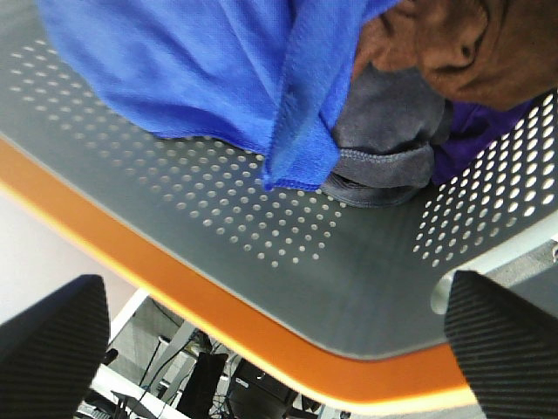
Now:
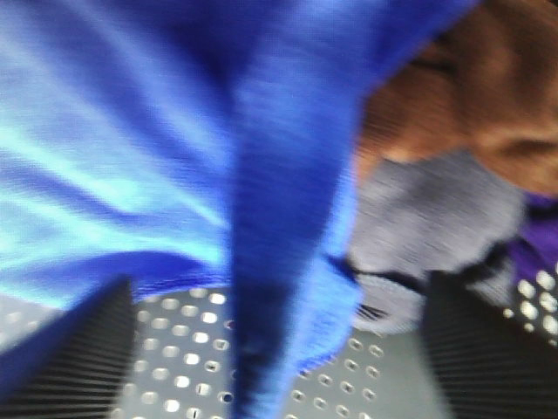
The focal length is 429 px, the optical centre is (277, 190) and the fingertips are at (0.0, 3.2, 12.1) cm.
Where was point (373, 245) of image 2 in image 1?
[353, 127]
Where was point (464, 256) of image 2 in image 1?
[405, 135]
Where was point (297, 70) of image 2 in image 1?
out of view
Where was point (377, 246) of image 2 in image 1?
[355, 127]
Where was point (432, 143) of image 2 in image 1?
[398, 59]
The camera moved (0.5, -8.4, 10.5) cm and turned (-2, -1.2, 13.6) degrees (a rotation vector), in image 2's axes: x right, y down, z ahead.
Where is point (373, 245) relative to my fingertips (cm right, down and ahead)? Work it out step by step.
In image 1: (353, 127)
Lens distortion: small
Without the rotation = (353, 127) rotated by (2, 1.2, -13.6) degrees = (344, 94)
Shift in y = 94 − 245 = -151 px
Pixels from centre = 94 − 190 = -96 px
Depth = (focal length × move down − pixels from centre × move ahead) ÷ shift = (429 × (-8.4) − (-96) × 10.5) ÷ (-151) = (-3603.6 − (-1008)) ÷ (-151) = -2595.6 ÷ (-151) = 17.2 cm
Right of the camera = (x − centre x) × depth ÷ focal length = (373 − 277) × 17.2 ÷ 429 = 3.8 cm
Down from the camera = (y − centre y) × depth ÷ focal length = (245 − 190) × 17.2 ÷ 429 = 2.2 cm
From the fingertips = (right, down, depth) − fingertips = (3.8, 2.2, 17.2) − (0.0, 3.2, 12.1) = (3.8, -1.0, 5.1) cm
Would closing now pinch that exact spot? no
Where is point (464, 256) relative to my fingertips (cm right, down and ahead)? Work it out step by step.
In image 1: (405, 135)
Lens distortion: small
Without the rotation = (405, 135) rotated by (2, 1.2, -13.6) degrees = (397, 89)
Shift in y = 89 − 256 = -167 px
Pixels from centre = 89 − 190 = -101 px
Depth = (focal length × move down − pixels from centre × move ahead) ÷ shift = (429 × (-8.4) − (-101) × 10.5) ÷ (-167) = (-3603.6 − (-1060.5)) ÷ (-167) = -2543.1 ÷ (-167) = 15.2 cm
Right of the camera = (x − centre x) × depth ÷ focal length = (464 − 277) × 15.2 ÷ 429 = 6.6 cm
Down from the camera = (y − centre y) × depth ÷ focal length = (256 − 190) × 15.2 ÷ 429 = 2.3 cm
From the fingertips = (right, down, depth) − fingertips = (6.6, 2.3, 15.2) − (0.0, 3.2, 12.1) = (6.6, -0.9, 3.1) cm
Would closing now pinch that exact spot? no
